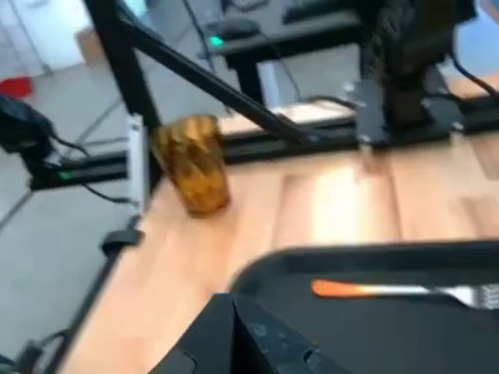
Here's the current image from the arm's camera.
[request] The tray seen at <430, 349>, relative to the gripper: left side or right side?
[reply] right
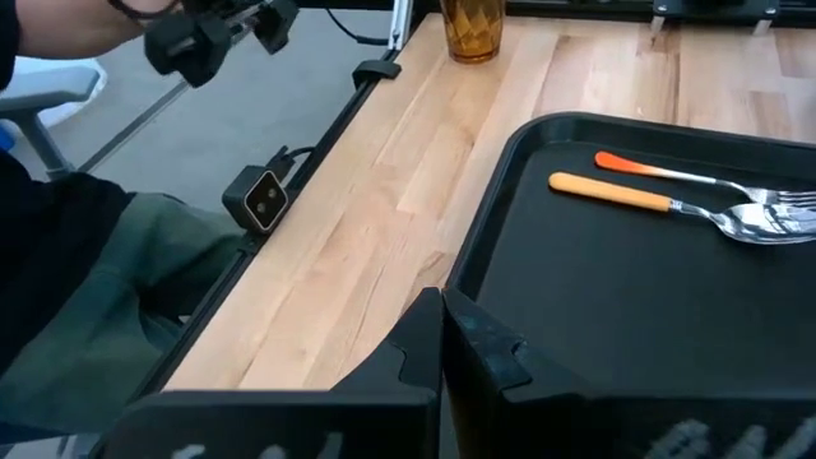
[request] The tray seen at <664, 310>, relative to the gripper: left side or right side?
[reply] right
